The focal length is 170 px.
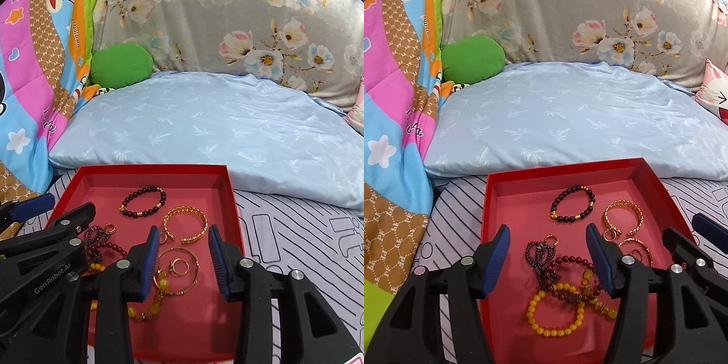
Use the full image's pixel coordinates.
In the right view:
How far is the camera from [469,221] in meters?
0.228

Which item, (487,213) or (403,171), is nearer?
(487,213)

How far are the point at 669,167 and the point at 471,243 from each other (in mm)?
343

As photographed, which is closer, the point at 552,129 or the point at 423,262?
the point at 423,262

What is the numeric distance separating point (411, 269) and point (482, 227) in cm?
15.0

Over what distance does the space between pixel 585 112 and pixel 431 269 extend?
421mm

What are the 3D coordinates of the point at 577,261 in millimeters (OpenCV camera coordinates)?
(34, 88, 176)

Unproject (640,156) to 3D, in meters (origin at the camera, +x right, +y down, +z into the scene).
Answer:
(0.162, -0.043, 0.261)

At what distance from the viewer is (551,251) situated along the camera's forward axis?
0.636 ft

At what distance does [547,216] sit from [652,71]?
41.96 inches

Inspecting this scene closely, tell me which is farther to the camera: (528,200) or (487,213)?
(528,200)

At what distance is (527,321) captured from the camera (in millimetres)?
138

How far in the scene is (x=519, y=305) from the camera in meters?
0.151

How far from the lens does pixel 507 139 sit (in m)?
0.291

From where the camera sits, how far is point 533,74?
2.100 ft

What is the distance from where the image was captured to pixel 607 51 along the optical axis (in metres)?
0.688

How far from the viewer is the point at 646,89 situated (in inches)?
22.20
